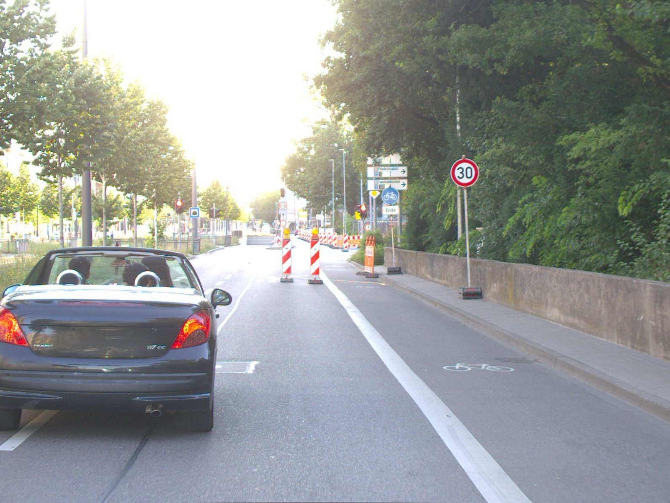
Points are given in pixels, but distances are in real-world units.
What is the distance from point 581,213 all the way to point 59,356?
15.7 metres

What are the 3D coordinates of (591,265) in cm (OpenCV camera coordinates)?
(420, 23, 2363)

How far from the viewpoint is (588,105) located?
2513 cm

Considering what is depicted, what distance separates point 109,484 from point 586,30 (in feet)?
66.7

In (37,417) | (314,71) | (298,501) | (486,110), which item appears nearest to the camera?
(298,501)

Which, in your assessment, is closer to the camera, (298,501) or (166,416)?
(298,501)

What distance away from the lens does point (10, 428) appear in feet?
32.6

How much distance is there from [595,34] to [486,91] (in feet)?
33.2

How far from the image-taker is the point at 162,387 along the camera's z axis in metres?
9.84

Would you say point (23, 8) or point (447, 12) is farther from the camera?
point (447, 12)

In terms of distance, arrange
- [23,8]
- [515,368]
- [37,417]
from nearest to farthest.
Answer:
[37,417]
[515,368]
[23,8]

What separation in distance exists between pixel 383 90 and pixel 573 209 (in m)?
17.9

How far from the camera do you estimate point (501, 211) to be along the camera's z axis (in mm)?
33320

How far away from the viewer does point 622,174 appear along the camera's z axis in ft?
72.3

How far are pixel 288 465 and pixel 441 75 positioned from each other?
3332cm

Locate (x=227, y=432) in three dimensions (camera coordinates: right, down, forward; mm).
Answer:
(-805, 1338, 10696)

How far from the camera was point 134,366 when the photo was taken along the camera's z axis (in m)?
9.73

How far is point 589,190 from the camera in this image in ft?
82.1

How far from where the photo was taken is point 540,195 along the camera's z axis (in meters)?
26.2

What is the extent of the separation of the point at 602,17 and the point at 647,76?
3.02 m

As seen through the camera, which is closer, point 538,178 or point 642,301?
point 642,301

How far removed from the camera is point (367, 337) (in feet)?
68.3

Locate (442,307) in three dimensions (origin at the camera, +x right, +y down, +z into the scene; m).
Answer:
(2.16, 1.11, 28.91)
